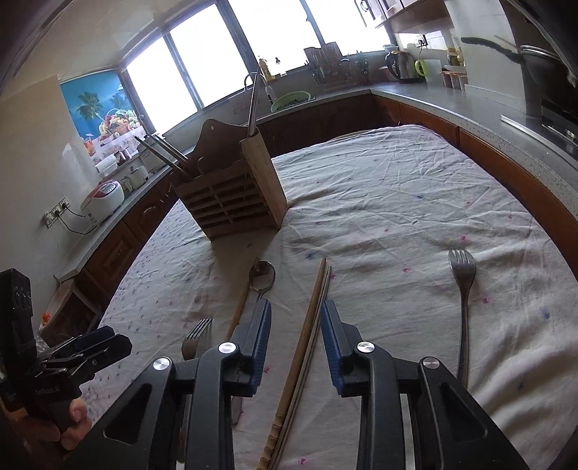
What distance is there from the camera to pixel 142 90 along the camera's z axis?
1.556 meters

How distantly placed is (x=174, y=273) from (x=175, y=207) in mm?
384

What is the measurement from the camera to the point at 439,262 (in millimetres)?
186

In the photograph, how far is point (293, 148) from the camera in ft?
4.423

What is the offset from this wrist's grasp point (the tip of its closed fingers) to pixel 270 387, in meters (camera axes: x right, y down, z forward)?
(-0.021, 0.080, 0.031)

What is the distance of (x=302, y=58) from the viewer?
137.4 cm

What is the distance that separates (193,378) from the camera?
2.55 inches

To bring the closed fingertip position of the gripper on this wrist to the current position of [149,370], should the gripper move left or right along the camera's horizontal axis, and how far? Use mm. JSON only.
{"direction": "left", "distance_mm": 54}

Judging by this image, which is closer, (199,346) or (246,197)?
(199,346)

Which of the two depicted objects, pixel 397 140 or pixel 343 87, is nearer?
pixel 397 140

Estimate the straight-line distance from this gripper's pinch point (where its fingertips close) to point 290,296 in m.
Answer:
0.099

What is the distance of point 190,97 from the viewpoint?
169.6 cm

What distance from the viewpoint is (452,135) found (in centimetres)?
41.1

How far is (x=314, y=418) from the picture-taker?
12.9cm

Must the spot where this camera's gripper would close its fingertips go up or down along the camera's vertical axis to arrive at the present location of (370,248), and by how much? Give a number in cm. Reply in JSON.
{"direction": "up", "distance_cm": 3.6}

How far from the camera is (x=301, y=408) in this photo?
13.9cm

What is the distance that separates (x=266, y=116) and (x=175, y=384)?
1.448m

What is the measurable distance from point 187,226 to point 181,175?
0.583 ft

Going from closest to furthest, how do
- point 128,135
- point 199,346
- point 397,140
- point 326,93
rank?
point 199,346 < point 397,140 < point 326,93 < point 128,135

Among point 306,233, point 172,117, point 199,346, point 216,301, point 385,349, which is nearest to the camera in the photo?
point 385,349

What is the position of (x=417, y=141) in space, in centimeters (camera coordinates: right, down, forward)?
(27.2, -23.4, 39.5)

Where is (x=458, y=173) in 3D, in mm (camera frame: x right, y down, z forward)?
(262, -119, 269)

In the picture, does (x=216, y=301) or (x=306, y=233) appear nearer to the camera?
(x=216, y=301)

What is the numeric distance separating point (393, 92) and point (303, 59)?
46.26 inches

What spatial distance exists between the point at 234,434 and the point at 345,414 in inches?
3.70

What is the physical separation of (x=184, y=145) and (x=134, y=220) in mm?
1275

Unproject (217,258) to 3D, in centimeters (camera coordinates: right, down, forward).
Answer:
(-11.5, 1.6, 32.4)
